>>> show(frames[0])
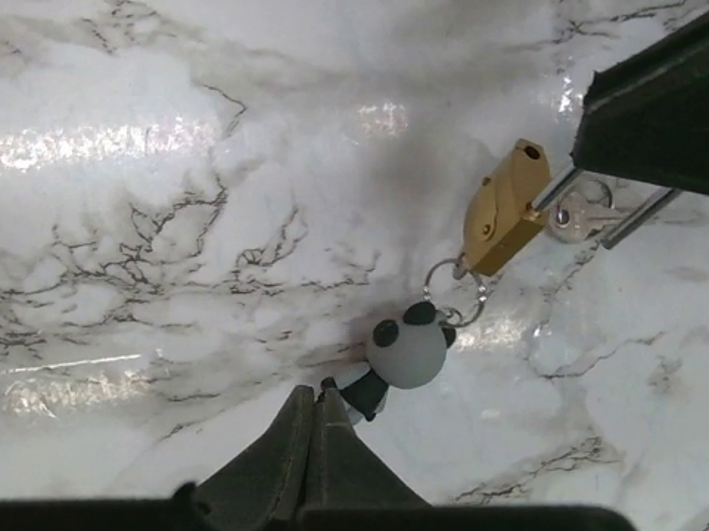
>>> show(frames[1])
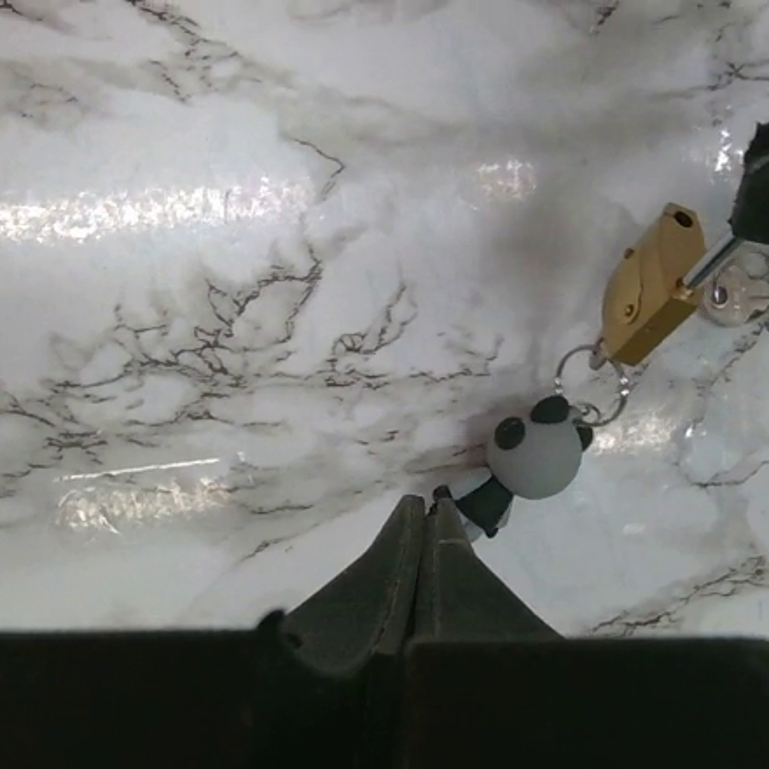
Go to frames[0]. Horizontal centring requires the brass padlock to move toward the left.
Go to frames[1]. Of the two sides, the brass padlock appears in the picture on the right.
